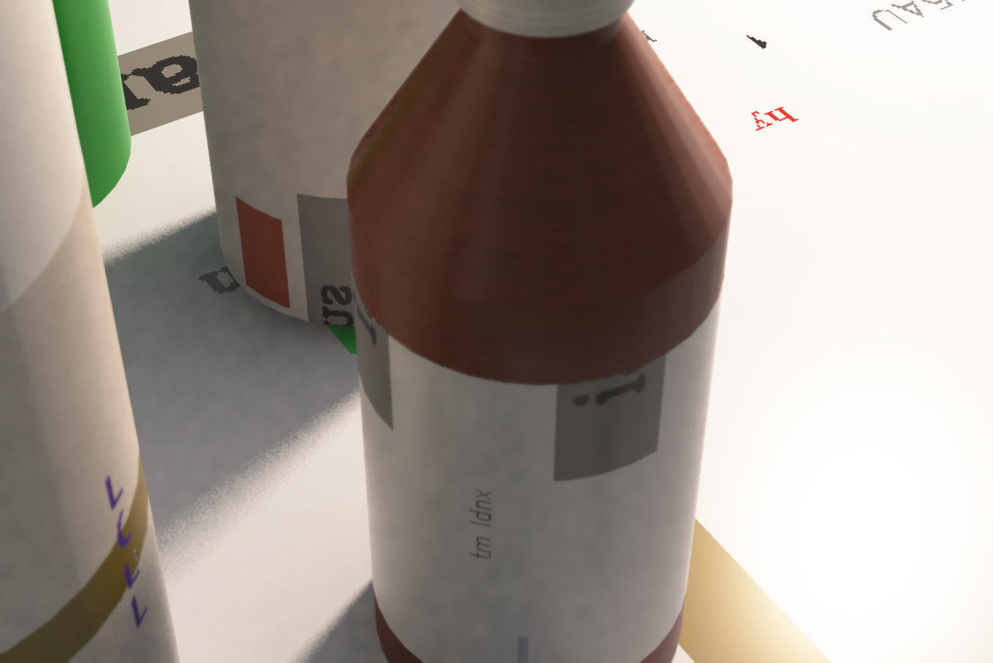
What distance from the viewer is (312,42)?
15.58 inches

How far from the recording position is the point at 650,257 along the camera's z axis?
0.29 m

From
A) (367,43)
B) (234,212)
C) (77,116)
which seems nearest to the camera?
(367,43)

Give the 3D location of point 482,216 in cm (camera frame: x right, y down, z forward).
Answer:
(-0.2, -1.8, 28.8)

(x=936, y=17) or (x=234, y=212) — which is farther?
(x=936, y=17)

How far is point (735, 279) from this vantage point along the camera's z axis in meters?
0.48

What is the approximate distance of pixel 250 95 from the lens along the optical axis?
41.3cm

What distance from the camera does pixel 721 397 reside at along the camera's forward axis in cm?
44.4

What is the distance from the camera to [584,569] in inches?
13.24

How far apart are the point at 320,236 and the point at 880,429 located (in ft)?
0.47

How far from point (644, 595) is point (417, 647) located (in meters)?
0.05

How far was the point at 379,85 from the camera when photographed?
40.5 cm

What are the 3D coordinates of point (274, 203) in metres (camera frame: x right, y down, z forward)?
(-0.053, -0.031, 0.432)

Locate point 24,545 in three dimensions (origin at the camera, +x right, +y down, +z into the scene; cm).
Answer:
(-6.9, 3.1, 26.2)

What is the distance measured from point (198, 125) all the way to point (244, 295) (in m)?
0.08

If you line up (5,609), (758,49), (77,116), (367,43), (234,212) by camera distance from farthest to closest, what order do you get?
(758,49)
(77,116)
(234,212)
(367,43)
(5,609)

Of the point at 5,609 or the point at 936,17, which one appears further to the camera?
the point at 936,17

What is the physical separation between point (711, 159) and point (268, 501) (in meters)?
0.16

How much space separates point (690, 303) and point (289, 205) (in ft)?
0.50

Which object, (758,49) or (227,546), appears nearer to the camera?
(227,546)

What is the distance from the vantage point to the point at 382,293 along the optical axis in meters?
0.30

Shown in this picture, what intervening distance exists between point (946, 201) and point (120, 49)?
25.2cm

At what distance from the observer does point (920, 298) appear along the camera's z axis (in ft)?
1.55
